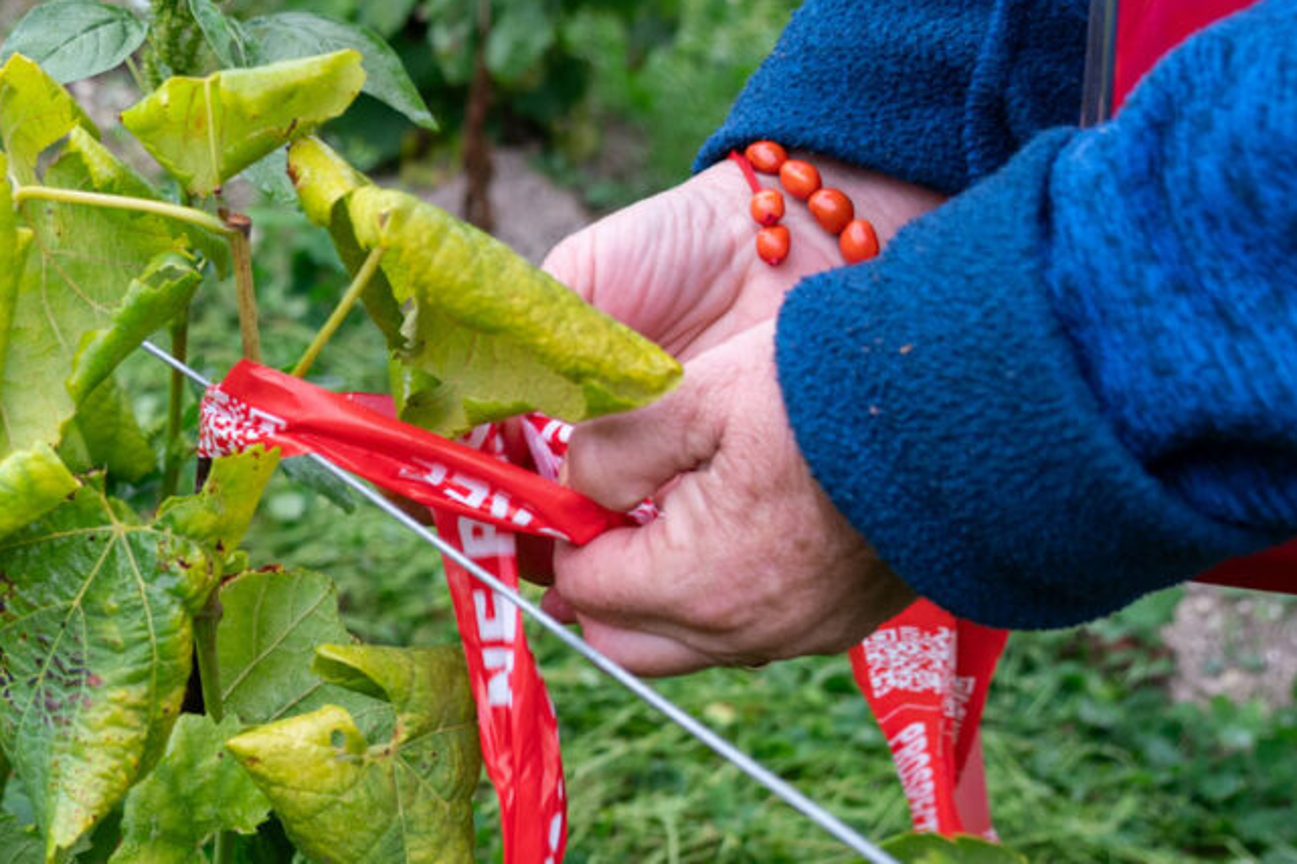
How much larger is the depth of the point at (856, 136) than that of the red marking ribbon at pixel (500, 658) in centimeters? Number only.

11.0

Estimate, in the real 3D scene, the distance from the red marking ribbon at pixel (500, 658) to the curled grape leaf at pixel (395, 822). Measure in centimeters. Number only.

5.5

From the plant stem at pixel (124, 205), how far is the point at (632, 438) in centimeters? Number only.

15.7

Distance of the curled grape leaf at pixel (395, 822) from camera < 39 cm? (Y/N)

N

Is the plant stem at pixel (124, 205) in excess of 50 cm from the lens? (Y/N)

Y

What distance is the point at (632, 438) from the camera at in centimeters? Number only.

65.1

